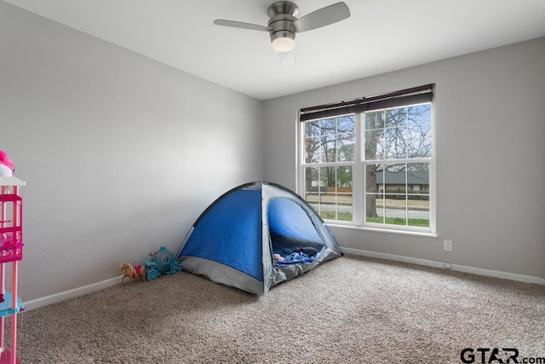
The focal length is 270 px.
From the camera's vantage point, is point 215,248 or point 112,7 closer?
point 112,7

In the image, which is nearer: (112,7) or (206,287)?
(112,7)

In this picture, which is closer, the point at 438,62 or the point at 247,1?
the point at 247,1

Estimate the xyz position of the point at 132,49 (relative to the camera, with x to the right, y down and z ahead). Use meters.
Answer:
(-1.30, -1.23, 2.54)

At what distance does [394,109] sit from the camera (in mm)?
3166

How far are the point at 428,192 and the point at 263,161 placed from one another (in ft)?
7.29

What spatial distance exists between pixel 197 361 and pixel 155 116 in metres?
2.22

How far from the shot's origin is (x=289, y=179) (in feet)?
12.7

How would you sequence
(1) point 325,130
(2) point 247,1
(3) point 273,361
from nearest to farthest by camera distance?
(3) point 273,361 → (2) point 247,1 → (1) point 325,130

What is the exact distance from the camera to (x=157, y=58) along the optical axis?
2711 mm

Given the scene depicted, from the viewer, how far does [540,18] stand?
6.82 feet

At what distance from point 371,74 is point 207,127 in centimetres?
202

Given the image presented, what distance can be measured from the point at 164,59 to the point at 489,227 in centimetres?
353

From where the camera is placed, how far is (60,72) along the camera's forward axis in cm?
212

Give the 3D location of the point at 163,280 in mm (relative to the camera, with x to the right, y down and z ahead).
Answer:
(-1005, 906, 2531)

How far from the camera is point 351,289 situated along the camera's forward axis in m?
2.33

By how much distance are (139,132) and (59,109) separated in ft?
2.09

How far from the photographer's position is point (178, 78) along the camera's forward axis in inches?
117

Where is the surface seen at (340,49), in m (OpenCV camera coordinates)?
(0.63, -1.23, 2.55)

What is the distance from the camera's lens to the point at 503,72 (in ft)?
8.19

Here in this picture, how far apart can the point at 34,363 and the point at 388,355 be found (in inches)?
72.3

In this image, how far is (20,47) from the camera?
194 cm

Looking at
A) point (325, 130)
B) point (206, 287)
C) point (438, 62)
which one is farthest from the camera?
point (325, 130)
